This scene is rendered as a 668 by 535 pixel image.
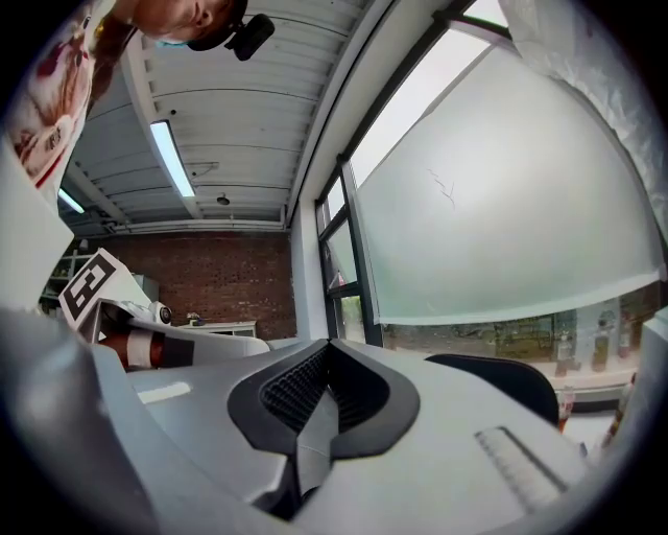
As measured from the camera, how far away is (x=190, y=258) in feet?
7.68

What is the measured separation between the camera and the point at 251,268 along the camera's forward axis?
2.73m

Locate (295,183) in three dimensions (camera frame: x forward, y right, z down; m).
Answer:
(2.039, -0.497, -1.130)

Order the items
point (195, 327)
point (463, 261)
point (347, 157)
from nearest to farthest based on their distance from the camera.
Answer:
point (463, 261) < point (347, 157) < point (195, 327)

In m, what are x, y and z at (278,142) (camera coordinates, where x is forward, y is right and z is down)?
(1.551, -0.632, -1.443)

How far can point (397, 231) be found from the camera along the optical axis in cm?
102.4

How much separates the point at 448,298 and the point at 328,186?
192.9cm

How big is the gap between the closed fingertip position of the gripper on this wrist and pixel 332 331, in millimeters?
2027

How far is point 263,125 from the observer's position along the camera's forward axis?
1.30 meters

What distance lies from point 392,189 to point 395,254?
0.46m

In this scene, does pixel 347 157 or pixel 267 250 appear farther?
pixel 267 250

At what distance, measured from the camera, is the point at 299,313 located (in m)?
2.50

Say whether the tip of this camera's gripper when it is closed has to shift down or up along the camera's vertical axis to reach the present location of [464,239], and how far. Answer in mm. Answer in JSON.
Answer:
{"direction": "up", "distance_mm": 168}

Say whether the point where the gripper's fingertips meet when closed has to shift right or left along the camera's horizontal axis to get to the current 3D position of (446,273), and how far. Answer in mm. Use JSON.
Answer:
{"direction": "right", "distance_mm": 598}

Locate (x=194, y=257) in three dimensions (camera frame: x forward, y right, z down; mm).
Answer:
(2377, -2519, -124)

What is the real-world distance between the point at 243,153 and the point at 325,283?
1987mm

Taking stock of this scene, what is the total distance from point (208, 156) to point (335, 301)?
8.225 ft

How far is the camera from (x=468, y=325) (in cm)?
59.9

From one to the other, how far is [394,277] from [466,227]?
1.897 ft

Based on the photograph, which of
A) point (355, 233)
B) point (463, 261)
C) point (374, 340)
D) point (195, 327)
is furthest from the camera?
point (195, 327)

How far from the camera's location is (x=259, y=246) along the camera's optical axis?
112.89 inches

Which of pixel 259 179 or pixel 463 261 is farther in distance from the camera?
pixel 259 179

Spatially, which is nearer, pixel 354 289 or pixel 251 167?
pixel 354 289

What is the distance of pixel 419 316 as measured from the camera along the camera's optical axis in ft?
2.88

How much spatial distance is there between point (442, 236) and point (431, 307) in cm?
39.7

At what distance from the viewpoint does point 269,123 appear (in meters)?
1.29

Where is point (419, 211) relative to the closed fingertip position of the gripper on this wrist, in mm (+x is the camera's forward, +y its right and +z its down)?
(735, 525, -365)
